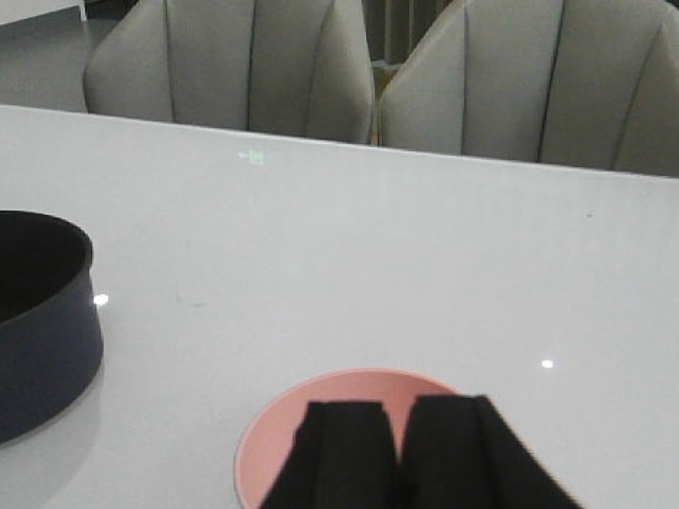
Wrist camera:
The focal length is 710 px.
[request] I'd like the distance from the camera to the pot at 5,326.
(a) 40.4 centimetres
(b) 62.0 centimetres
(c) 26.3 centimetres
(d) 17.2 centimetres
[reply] a
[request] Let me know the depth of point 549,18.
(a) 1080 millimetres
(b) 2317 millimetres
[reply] a
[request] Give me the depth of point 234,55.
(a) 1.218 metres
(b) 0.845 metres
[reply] a
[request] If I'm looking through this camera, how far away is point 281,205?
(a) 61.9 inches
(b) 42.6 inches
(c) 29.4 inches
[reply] c
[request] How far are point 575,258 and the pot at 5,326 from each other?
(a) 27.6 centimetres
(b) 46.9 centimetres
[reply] b
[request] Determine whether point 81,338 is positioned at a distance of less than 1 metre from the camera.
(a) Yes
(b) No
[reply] a
